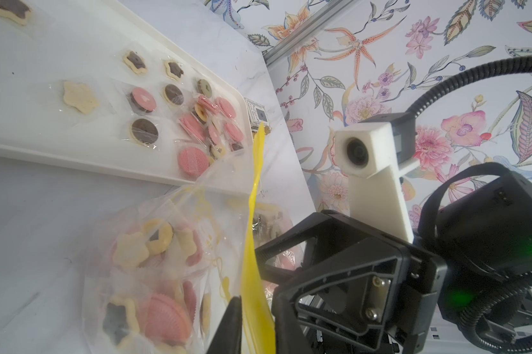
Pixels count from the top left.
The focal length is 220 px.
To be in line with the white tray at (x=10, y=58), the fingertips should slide 8.6 in left.
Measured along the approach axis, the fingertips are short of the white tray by 6.0 in.
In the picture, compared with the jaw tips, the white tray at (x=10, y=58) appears higher.
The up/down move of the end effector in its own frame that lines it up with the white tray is 3.8 in up.
